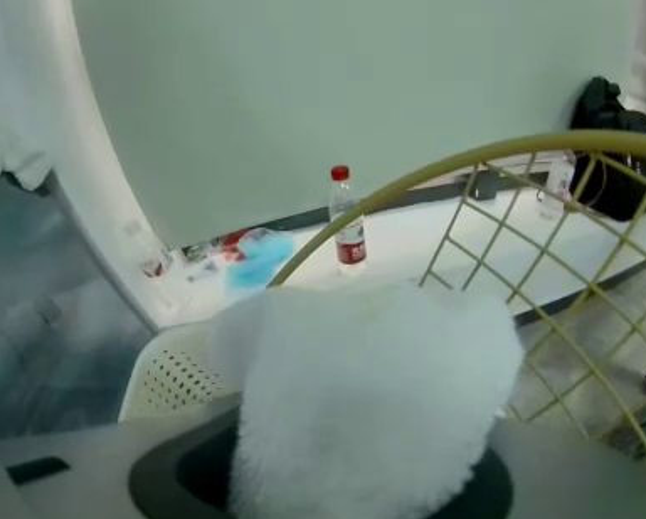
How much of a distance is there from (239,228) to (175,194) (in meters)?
0.157

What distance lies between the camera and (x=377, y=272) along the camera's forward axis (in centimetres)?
54.6

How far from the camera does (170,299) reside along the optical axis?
20.99 inches

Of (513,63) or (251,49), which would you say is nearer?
(251,49)

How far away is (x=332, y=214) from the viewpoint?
1.567 feet

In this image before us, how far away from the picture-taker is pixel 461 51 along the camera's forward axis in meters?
0.436

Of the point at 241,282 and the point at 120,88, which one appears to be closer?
the point at 120,88

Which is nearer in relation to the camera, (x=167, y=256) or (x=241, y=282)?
(x=167, y=256)

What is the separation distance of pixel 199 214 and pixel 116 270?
206 millimetres

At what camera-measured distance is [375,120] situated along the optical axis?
19.64 inches

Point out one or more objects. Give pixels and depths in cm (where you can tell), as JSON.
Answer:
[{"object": "white towel", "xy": [354, 411]}, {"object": "red-capped bottle", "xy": [352, 248], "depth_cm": 49.9}, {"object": "cream perforated basket", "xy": [175, 369]}, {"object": "yellow wire basket", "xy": [542, 150]}]

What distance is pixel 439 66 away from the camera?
45.3cm

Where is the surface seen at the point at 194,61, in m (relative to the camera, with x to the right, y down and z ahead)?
(-0.231, -0.360, 0.361)

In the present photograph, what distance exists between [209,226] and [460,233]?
24.03 inches

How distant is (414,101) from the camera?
1.608ft

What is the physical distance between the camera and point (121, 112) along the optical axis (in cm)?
36.8

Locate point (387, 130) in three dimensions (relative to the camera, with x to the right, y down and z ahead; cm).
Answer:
(14.3, -28.3, 51.6)

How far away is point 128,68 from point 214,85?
0.565ft
